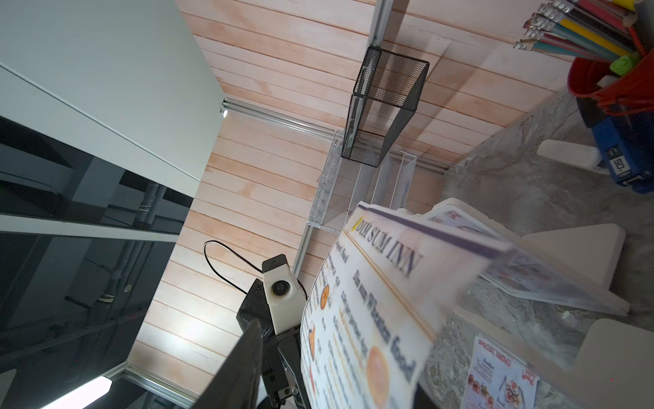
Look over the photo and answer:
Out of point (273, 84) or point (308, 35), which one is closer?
point (308, 35)

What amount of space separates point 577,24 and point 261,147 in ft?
2.930

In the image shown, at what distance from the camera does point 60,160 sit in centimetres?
181.8

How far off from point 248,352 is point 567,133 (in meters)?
0.596

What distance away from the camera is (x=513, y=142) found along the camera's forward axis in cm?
53.3

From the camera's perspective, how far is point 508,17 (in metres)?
0.398

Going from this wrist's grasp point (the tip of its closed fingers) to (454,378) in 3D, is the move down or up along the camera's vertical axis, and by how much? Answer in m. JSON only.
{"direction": "down", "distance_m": 0.317}

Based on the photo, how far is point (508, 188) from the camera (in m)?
0.510

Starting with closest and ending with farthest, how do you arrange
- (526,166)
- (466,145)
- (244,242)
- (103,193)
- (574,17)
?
(574,17), (526,166), (466,145), (244,242), (103,193)

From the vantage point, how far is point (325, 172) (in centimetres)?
82.7

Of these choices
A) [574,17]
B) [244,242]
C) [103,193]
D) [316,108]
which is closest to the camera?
[574,17]

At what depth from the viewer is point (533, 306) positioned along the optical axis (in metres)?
0.375

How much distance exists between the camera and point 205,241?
0.924 meters

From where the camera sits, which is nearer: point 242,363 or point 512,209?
point 242,363

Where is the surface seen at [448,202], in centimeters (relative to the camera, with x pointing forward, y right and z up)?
(30.9, 18.2, -0.1)

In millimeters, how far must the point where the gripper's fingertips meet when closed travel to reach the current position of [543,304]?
463

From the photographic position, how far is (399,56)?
0.477 meters

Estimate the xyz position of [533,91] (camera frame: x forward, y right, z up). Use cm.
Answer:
(49.7, 48.0, 22.4)

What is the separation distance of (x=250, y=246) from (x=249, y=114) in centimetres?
52.7

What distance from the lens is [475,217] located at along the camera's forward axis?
28.4cm

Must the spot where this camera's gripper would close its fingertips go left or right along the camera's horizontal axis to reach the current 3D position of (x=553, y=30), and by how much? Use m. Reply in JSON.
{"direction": "right", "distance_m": 0.274}

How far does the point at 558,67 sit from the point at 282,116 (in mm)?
811

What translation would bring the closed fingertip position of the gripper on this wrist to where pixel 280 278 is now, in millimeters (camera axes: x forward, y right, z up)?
(150, -37, -26)

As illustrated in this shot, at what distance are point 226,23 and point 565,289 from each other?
871 mm

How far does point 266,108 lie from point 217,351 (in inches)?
35.62

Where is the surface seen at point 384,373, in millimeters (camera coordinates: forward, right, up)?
(68, 21, -47)
